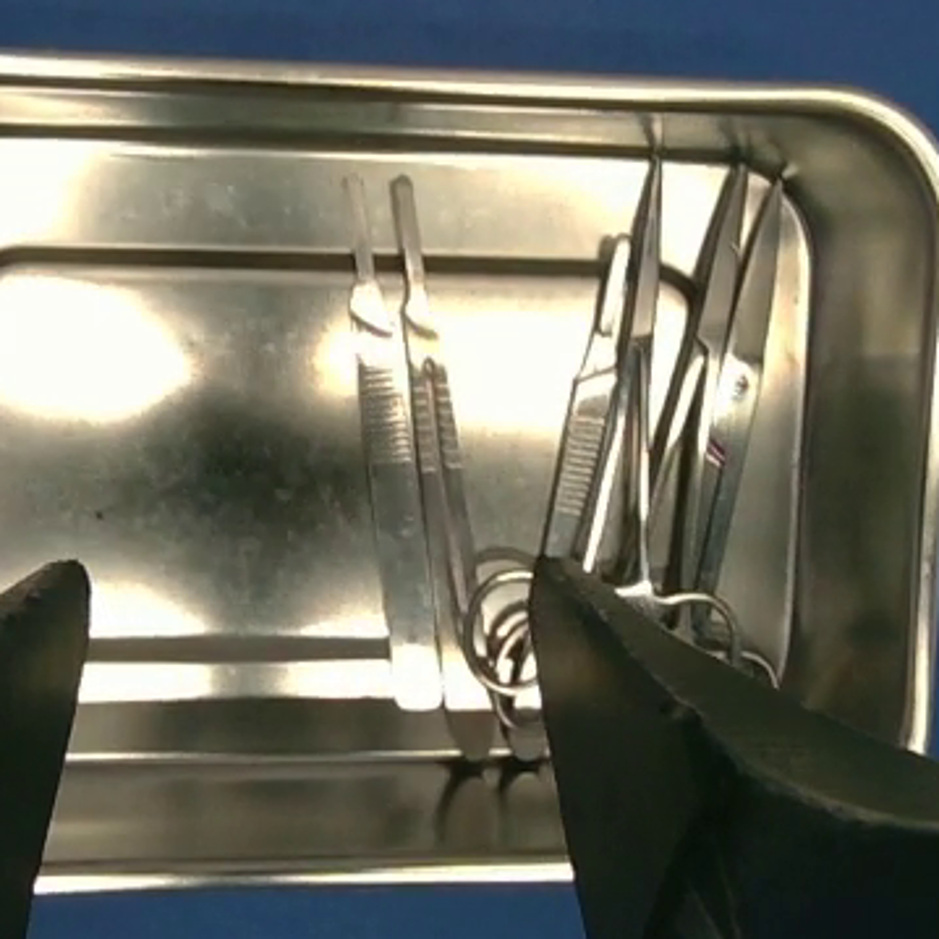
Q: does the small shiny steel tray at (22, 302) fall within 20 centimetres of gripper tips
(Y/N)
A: Y.
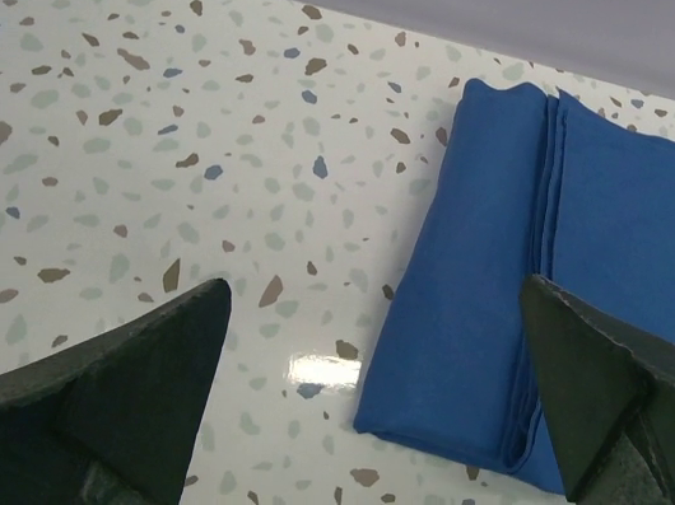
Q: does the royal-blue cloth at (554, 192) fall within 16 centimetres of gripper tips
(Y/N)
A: N.
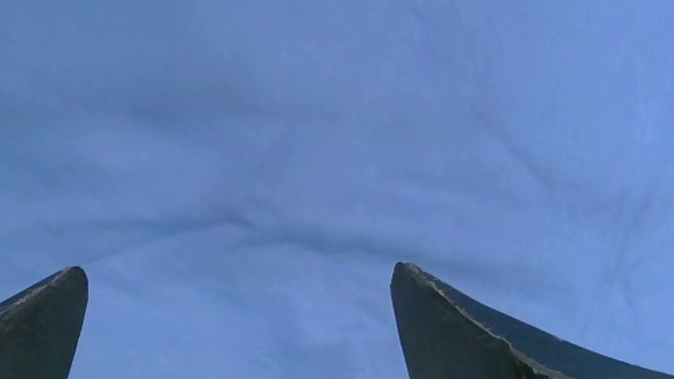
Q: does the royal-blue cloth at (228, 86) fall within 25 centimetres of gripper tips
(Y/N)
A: Y.
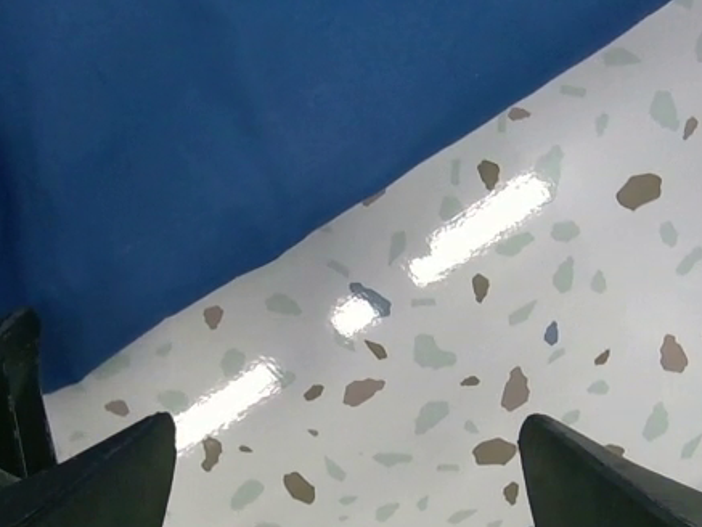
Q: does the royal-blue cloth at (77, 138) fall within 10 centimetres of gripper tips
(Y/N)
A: N.
